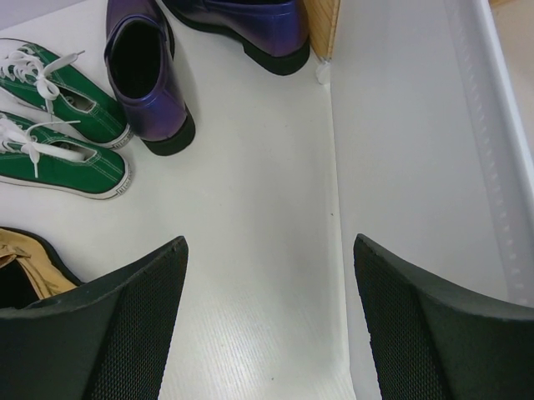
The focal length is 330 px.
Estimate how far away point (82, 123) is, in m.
0.41
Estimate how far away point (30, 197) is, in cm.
43.6
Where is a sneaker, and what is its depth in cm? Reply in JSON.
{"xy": [42, 79], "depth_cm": 39.0}
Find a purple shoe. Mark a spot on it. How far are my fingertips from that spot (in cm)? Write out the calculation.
Where the fingertips would meet: at (268, 242), depth ~ 14.9 cm
Purple shoe: at (139, 47), depth ~ 40.8 cm
Forward = object depth - fingertip depth = 40.8 - 14.9 = 25.9 cm
Right of the fingertips ~ -16.5 cm
Down from the fingertips ~ -21.2 cm
Straight-line distance = sqrt(forward**2 + right**2 + down**2) = sqrt(25.9**2 + (-16.5)**2 + (-21.2)**2) = 37.3 cm
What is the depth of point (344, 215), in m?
0.39
